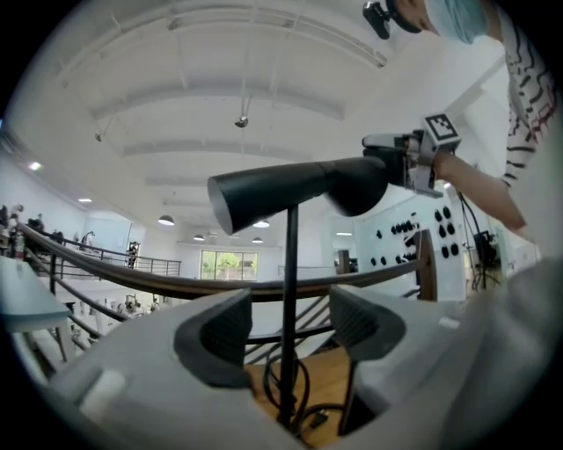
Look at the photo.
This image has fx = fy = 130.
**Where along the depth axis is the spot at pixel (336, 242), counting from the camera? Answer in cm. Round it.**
Approx. 404 centimetres.

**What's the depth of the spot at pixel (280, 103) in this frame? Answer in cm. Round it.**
Approx. 178 centimetres.

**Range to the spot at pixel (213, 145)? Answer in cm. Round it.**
Approx. 283 centimetres.

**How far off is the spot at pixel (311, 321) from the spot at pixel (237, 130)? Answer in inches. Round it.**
Approx. 158 inches.

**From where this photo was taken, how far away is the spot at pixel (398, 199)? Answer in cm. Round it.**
Approx. 283 centimetres.

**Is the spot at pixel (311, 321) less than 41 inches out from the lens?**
No.

